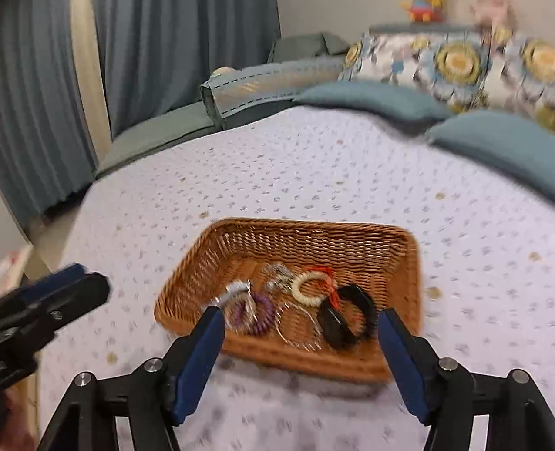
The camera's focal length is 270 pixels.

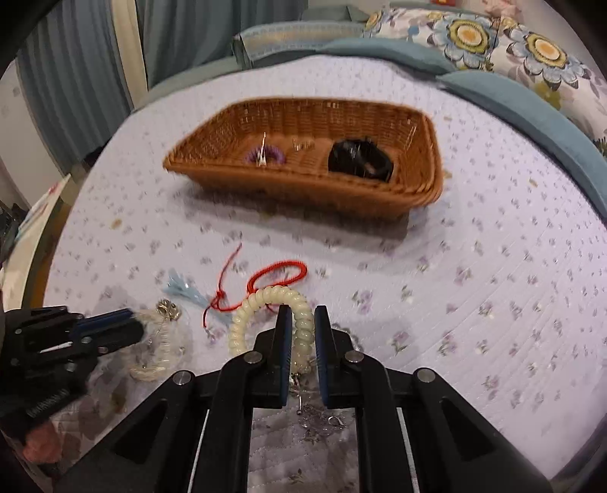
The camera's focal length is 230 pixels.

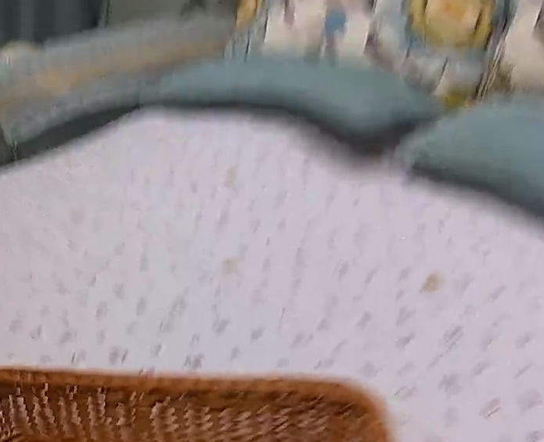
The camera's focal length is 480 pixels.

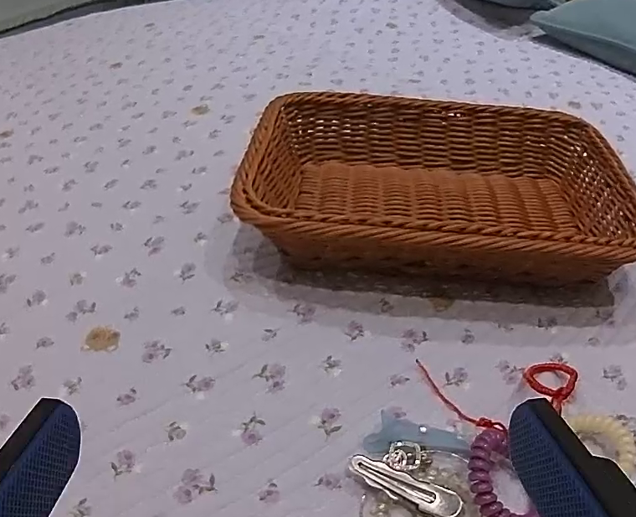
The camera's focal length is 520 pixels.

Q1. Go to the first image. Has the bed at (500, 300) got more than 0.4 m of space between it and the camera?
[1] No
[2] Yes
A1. [1]

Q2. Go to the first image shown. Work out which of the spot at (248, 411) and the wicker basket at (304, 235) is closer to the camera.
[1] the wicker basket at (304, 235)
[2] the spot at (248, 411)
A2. [2]

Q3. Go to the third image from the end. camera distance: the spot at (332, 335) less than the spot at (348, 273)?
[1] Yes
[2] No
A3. [1]

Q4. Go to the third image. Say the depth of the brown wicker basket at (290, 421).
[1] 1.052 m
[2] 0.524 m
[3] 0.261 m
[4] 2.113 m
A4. [3]

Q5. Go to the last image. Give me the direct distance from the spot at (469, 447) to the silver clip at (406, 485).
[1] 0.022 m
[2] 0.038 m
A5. [2]

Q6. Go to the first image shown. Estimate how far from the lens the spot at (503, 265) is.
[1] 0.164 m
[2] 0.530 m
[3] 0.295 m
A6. [3]

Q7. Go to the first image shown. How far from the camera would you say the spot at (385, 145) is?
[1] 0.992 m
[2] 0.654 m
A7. [2]

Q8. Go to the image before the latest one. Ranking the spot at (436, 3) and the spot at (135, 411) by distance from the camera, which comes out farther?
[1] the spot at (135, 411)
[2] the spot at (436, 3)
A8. [2]

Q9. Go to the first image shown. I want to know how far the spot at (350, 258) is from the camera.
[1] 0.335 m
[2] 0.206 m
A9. [1]

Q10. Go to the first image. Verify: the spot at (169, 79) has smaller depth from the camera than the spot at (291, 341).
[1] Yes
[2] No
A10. [2]

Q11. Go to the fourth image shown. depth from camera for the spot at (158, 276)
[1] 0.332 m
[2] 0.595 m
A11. [1]

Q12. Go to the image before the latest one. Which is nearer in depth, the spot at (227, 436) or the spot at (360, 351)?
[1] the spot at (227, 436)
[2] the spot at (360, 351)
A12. [1]

